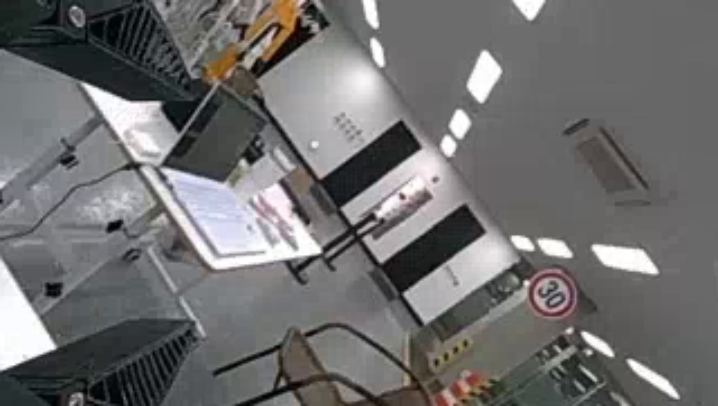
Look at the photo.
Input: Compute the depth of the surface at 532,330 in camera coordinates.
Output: about 762 cm
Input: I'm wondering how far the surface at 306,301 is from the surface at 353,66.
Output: about 583 cm
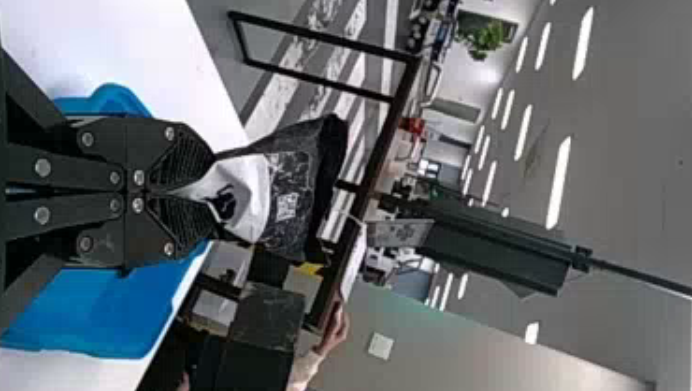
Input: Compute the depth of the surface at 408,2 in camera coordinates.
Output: about 673 cm
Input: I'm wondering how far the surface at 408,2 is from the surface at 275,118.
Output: about 495 cm
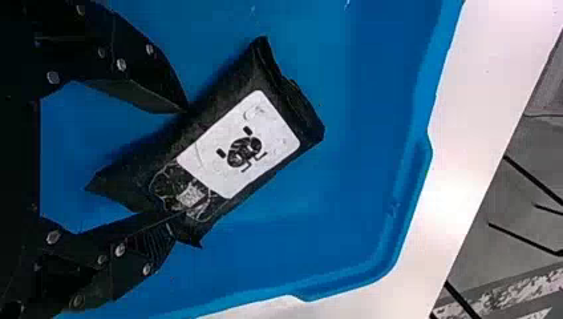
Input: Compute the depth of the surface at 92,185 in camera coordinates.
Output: about 18 cm
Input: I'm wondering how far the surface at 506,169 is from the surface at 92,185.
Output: about 204 cm
